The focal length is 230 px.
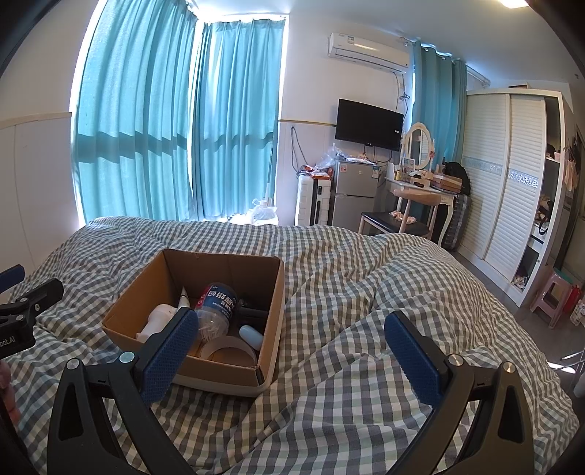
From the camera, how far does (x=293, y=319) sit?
0.362m

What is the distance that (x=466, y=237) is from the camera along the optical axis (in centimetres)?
208.8

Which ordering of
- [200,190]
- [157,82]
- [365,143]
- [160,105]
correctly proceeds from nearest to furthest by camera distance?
[157,82]
[160,105]
[365,143]
[200,190]

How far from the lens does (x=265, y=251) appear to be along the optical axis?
0.570 meters

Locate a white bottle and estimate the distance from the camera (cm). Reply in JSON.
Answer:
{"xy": [157, 320], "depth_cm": 26.4}

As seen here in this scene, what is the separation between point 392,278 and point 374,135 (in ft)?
6.856

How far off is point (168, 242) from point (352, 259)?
516 mm

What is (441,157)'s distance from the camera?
210.1 centimetres

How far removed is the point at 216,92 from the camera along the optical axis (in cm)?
186.7

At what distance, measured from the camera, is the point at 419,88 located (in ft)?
5.813

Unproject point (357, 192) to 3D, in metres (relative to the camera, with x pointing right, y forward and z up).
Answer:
(0.593, 1.950, 0.482)

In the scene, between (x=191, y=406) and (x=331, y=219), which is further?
(x=331, y=219)

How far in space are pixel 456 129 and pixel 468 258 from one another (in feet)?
5.058

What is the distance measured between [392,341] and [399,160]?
8.351ft

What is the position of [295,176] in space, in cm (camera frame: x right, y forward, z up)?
(3.8, 225.5, 71.0)

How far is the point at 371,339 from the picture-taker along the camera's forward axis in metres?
0.283

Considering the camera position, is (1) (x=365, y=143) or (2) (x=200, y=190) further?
(2) (x=200, y=190)

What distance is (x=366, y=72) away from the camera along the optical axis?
176.2 centimetres

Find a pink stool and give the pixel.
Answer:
(552, 295)
